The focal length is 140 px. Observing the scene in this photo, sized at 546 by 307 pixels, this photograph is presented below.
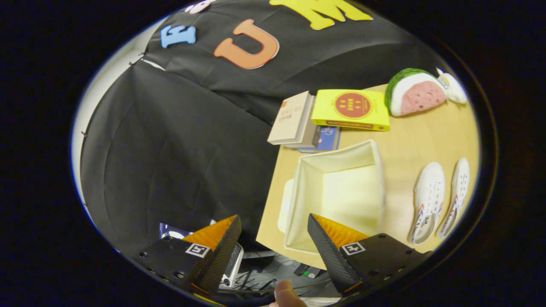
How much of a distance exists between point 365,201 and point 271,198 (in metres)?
0.42

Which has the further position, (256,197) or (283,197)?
(256,197)

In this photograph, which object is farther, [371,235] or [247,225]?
[247,225]

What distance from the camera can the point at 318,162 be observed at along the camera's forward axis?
0.35 metres

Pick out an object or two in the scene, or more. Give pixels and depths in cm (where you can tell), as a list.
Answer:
- table (409, 140)
- beige book (292, 119): 51.9 cm
- watermelon-slice toy (416, 91)
- cream fabric storage box (375, 170)
- blue book (326, 140): 45.7 cm
- yellow book (352, 110): 37.7 cm

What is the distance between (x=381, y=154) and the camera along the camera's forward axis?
32.9 centimetres

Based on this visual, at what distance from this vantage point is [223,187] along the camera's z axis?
32.70 inches

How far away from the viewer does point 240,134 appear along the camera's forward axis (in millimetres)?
886

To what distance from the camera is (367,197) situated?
0.996ft

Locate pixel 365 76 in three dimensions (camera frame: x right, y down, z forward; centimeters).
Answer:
(40.0, -41.9, 41.3)

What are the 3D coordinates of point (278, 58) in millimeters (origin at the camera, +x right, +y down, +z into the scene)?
(6, -527, 479)

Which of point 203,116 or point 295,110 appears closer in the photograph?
point 295,110

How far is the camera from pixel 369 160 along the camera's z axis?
0.29m

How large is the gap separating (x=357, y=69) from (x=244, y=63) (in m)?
0.55

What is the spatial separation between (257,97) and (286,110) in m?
0.30

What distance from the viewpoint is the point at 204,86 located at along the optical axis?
0.73 metres

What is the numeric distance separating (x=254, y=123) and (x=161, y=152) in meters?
0.67

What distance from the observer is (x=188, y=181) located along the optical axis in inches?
27.96
